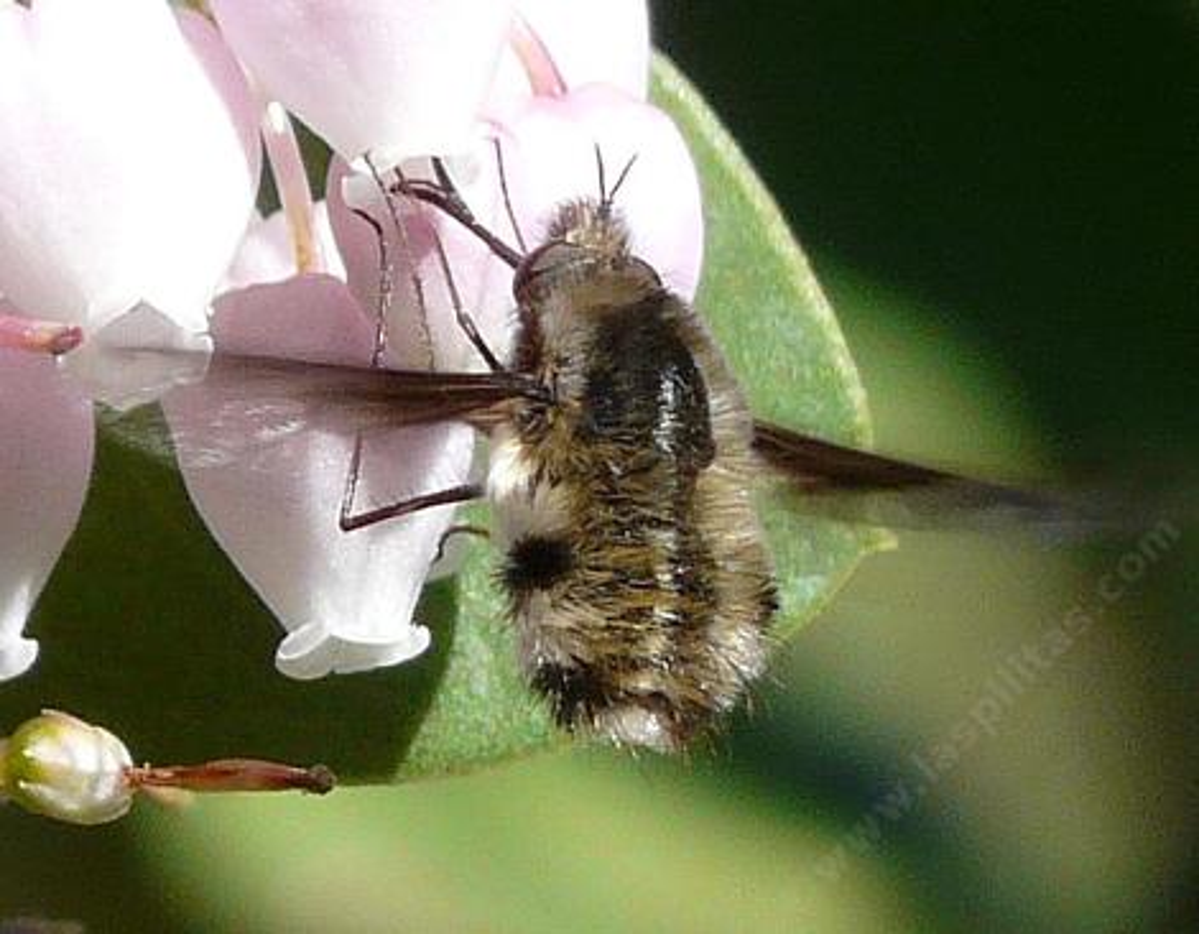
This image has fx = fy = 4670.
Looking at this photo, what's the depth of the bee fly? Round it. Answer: 0.10 m
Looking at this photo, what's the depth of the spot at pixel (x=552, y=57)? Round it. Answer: 0.10 m
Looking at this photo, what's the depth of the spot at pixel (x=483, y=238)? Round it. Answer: 0.10 m
